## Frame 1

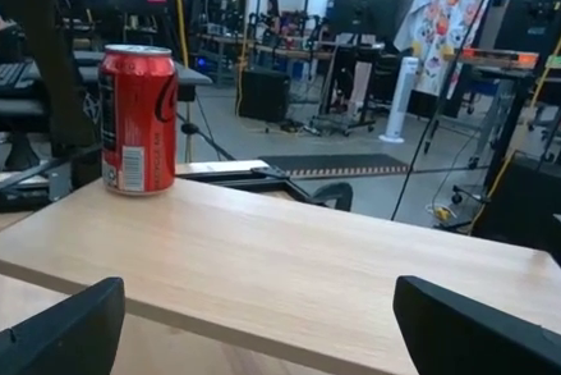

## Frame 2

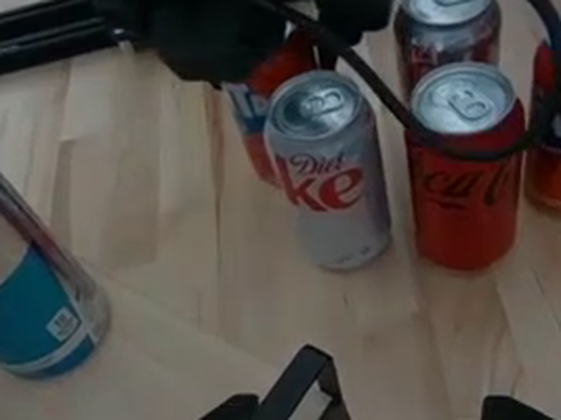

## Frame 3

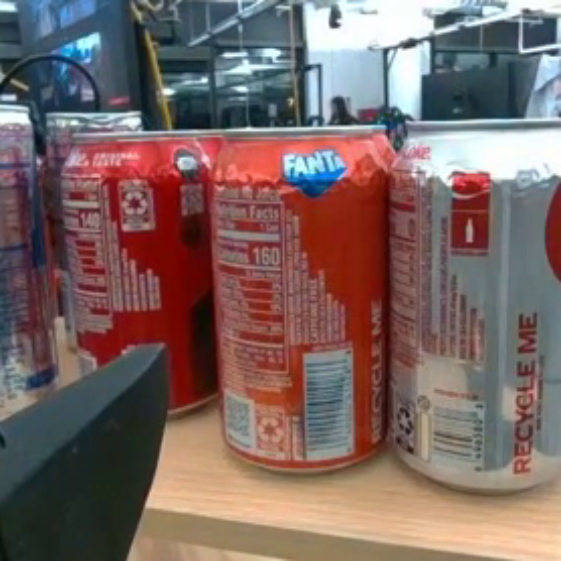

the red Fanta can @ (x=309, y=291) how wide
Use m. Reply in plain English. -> Probably around 0.061 m.
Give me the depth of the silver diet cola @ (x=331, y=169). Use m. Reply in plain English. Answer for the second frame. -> I'd say 0.377 m.
